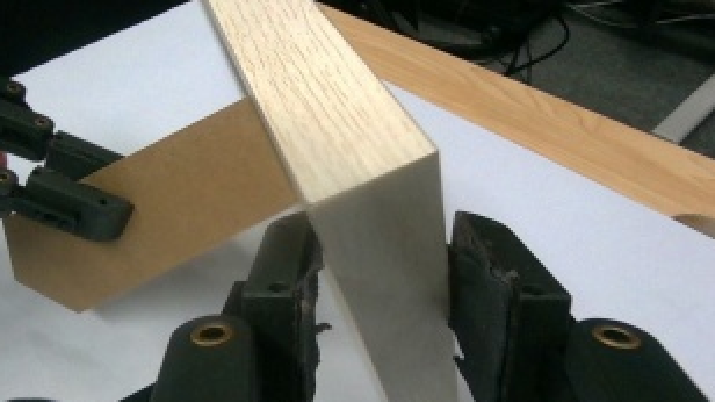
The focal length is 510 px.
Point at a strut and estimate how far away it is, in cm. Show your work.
Pixel: (179, 207)
Endpoints: (119, 160), (172, 266)
Size in pixels = sqrt((172 - 119)**2 + (266 - 160)**2) = 119 px
Physical size ~ 5.2 cm
Distance = focal length * physical size / size in pixels = 510 * 5.2 / 119 = 22.3 cm
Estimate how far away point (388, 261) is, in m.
0.082
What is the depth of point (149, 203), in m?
0.222
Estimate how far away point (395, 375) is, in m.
0.111
